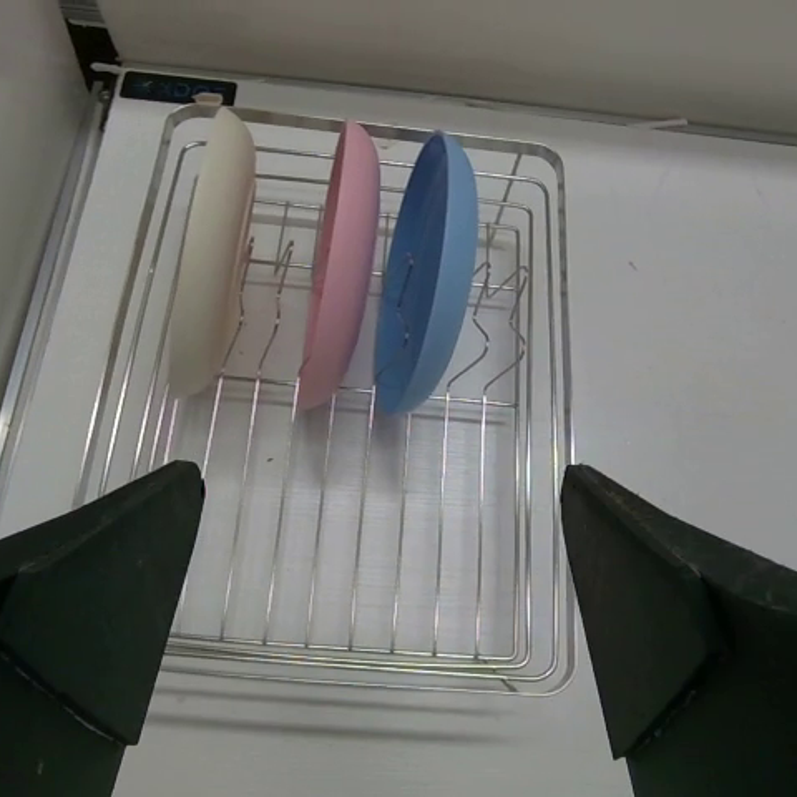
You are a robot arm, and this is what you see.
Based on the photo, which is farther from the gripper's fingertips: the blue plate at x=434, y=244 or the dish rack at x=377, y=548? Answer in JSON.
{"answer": "dish rack"}
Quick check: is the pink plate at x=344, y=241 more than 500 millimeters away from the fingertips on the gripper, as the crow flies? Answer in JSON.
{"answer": false}
